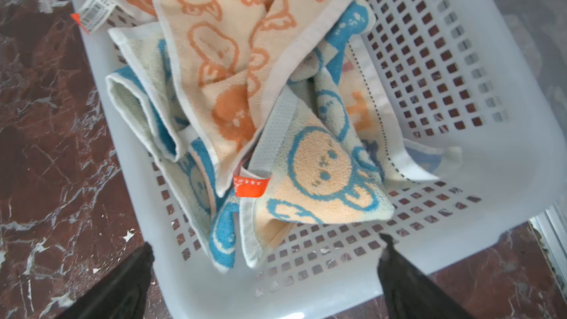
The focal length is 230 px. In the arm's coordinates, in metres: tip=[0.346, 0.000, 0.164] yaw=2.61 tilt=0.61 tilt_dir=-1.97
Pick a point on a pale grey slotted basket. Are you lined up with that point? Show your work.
Pale grey slotted basket: pixel (506, 133)
Spot straight below the gripper: (269, 214)
Error right in the picture ≈ 0.164 m
Error up in the picture ≈ 0.055 m
Picture right, in the arm's axes = (cos(yaw), sin(yaw)) = (cos(2.61), sin(2.61)) = (-0.862, 0.507)
Picture up, in the arm's axes = (-sin(yaw), cos(yaw)) = (-0.507, -0.862)
Move = error right · picture right + error up · picture up = 0.164 · (-0.862, 0.507) + 0.055 · (-0.507, -0.862) = (-0.169, 0.036) m
New position = tip + move = (0.346, 0.000) + (-0.169, 0.036) = (0.177, 0.036) m
Length of the move = √((-0.169)² + 0.036²) = 0.173 m
Lined up (within 0.02 m)? 0.173 ≥ 0.02, so no
